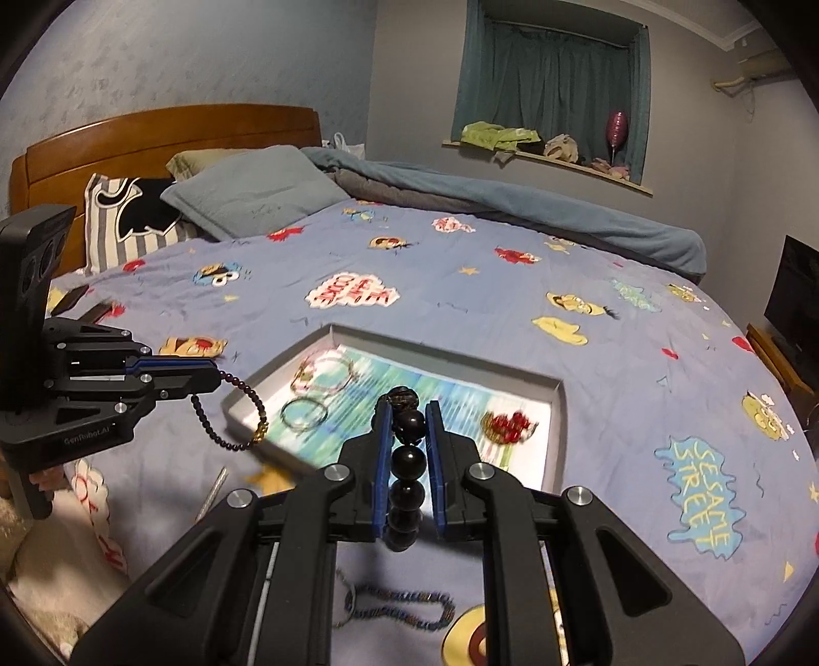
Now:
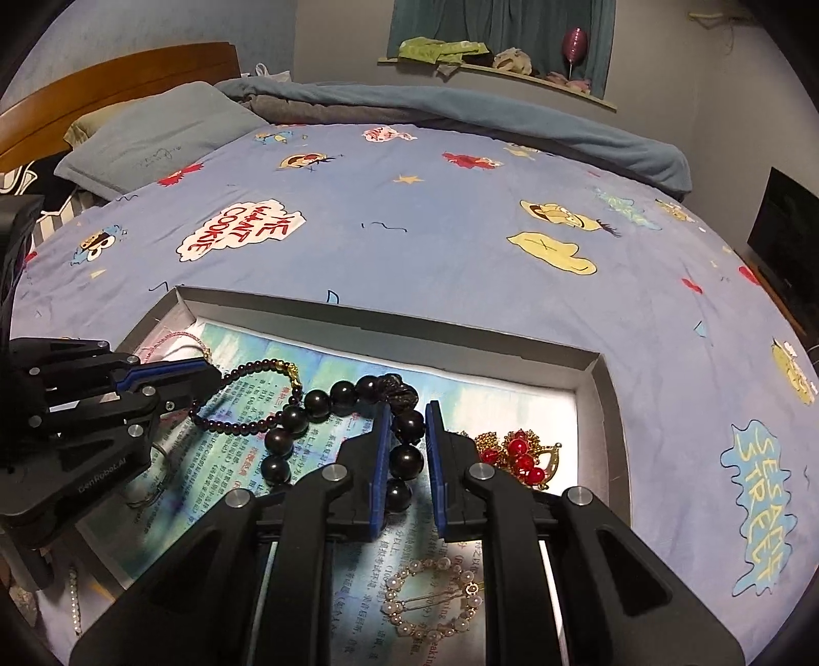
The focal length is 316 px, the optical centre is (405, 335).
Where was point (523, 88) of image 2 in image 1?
[570, 176]
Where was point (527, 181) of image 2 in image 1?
[558, 274]
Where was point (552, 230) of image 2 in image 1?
[564, 315]
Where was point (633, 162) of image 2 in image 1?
[655, 251]
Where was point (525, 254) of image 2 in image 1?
[541, 330]
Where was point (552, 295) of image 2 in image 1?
[552, 355]
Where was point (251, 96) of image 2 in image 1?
[335, 168]
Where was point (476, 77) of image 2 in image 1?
[528, 166]
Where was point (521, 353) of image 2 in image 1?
[523, 377]
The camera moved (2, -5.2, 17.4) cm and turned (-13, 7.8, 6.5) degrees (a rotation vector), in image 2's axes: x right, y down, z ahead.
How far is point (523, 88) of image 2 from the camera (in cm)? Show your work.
In image 1: (570, 176)
Lens distortion: too large to triangulate
Depth ≈ 145.7 cm
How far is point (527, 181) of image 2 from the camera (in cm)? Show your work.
In image 1: (558, 274)
Lens distortion: too large to triangulate
Depth ≈ 50.3 cm
